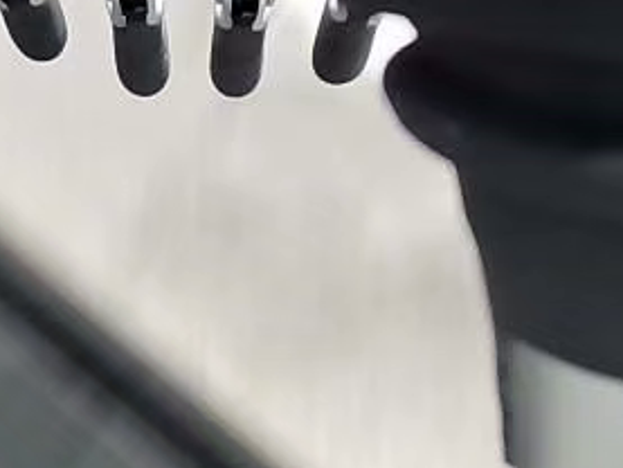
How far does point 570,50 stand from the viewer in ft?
0.193

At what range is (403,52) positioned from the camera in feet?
0.243

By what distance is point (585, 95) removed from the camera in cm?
6.1

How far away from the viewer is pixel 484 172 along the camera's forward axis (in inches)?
2.82

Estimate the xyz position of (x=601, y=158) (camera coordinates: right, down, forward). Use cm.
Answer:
(2.4, -0.6, 6.3)

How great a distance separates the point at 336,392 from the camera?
325 millimetres

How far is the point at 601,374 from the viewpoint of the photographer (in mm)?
83

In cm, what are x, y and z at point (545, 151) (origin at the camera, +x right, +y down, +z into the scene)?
(2.0, -0.7, 6.5)

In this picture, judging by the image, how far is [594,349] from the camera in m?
0.081

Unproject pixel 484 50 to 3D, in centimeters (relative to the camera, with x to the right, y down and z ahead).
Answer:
(1.5, -1.6, 6.4)

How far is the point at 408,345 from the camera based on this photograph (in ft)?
1.046

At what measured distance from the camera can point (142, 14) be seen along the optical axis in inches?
6.07
